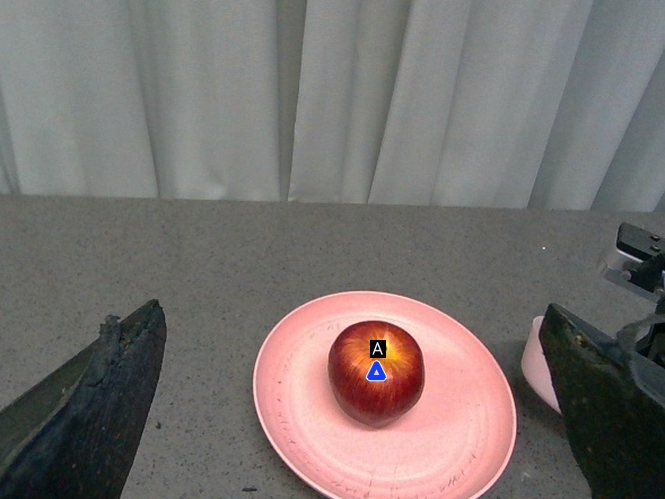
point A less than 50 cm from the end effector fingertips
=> Yep.
